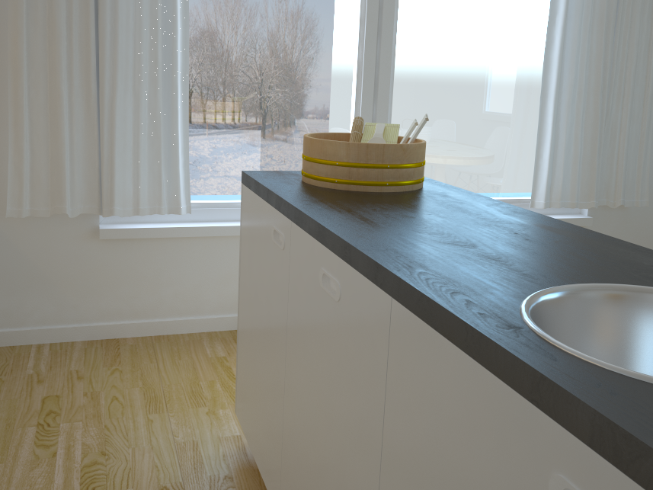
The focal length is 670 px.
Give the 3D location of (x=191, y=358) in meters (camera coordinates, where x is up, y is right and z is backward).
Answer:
(-0.51, -0.61, -3.06)

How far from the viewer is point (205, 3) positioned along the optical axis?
3.09m

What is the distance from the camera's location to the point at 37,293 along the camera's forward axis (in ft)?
10.1

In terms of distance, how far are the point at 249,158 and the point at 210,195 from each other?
267mm

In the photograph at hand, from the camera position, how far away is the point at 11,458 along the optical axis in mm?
2234

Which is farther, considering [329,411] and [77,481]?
[77,481]

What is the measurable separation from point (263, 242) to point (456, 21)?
2152 millimetres

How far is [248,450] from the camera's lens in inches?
92.8

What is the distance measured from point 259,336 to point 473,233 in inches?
32.8

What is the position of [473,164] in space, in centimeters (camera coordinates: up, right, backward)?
(45, 82, -376)

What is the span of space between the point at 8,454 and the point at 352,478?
146cm

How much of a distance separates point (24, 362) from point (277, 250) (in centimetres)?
171

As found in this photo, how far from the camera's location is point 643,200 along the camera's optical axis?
3.98 meters

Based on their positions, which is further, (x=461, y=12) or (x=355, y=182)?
(x=461, y=12)

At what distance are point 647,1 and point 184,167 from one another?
2709 millimetres

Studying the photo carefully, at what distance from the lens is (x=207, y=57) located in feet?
10.3

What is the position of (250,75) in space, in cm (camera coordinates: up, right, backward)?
(83, -37, -324)

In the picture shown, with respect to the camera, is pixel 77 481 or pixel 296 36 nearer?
pixel 77 481

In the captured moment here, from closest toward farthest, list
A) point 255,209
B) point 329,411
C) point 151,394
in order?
point 329,411 < point 255,209 < point 151,394

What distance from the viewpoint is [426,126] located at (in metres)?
3.61

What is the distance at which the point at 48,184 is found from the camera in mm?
2898

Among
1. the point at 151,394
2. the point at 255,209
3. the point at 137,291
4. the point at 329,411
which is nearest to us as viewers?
the point at 329,411

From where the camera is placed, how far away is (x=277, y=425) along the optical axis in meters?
1.84
